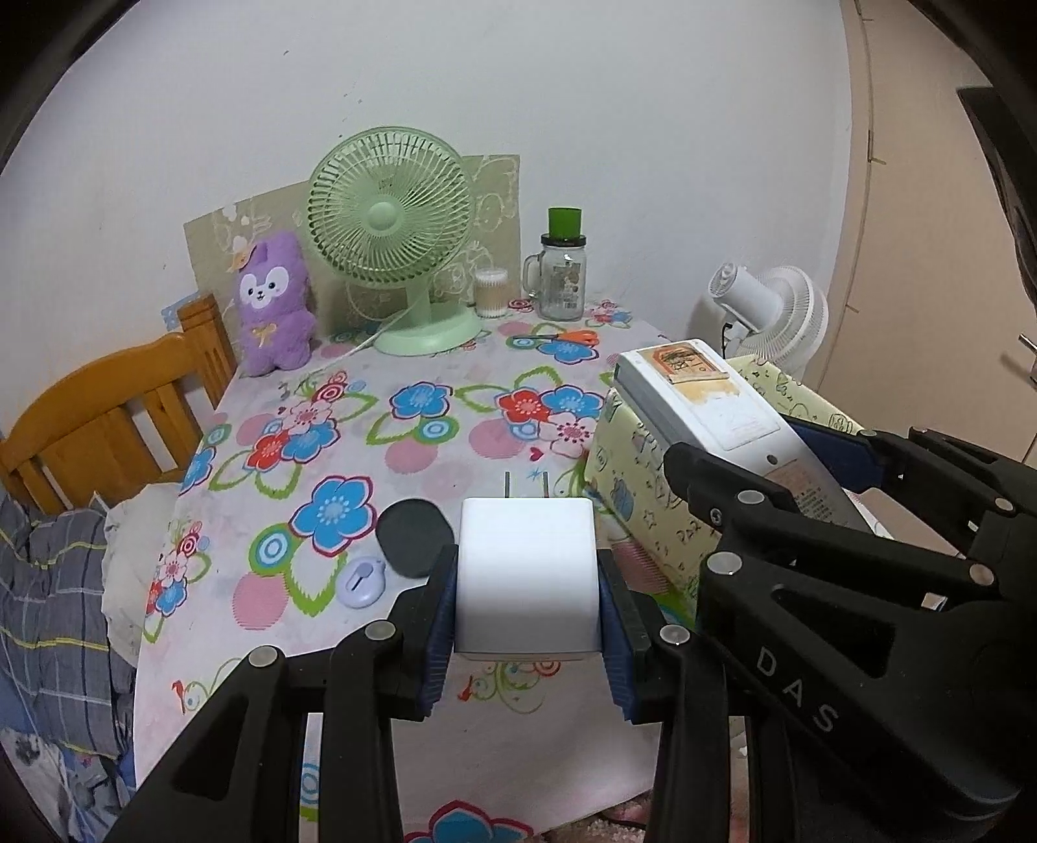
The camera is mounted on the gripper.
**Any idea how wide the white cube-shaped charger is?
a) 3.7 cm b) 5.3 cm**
a)

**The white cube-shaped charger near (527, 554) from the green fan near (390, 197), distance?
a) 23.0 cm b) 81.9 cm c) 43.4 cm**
c)

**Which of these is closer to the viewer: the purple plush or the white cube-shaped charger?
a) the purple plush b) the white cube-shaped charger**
b)

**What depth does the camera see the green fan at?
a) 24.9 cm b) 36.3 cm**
b)

